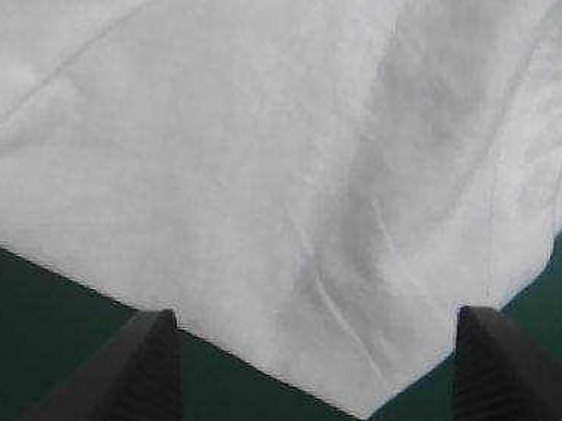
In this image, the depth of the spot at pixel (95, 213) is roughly 22 centimeters.
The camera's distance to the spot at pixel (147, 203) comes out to 22 centimeters.
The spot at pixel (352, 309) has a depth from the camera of 22 centimeters.
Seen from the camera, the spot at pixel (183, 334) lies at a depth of 23 centimeters.
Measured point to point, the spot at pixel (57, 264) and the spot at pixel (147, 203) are 3 centimeters apart.
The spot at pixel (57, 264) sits 22 centimeters from the camera.
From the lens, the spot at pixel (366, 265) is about 21 centimeters away.
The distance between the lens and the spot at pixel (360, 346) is 22 centimeters.
